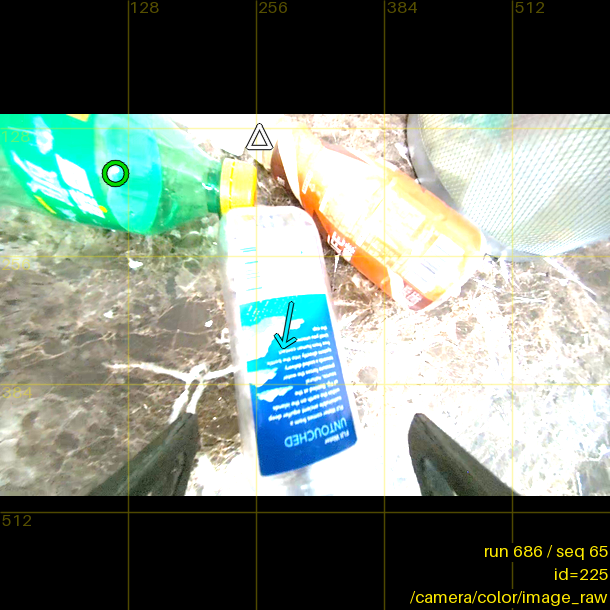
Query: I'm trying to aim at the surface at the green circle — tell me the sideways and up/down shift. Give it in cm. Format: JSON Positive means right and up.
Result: {"right_cm": -7.9, "up_cm": 9.4}
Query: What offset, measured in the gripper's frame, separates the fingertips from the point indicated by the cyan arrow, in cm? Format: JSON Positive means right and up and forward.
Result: {"right_cm": -0.7, "up_cm": 3.3, "forward_cm": 1.2}
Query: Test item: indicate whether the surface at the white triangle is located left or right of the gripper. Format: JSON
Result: {"value": "left"}
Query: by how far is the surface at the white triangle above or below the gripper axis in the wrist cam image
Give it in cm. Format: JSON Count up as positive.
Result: {"up_cm": 11.8}
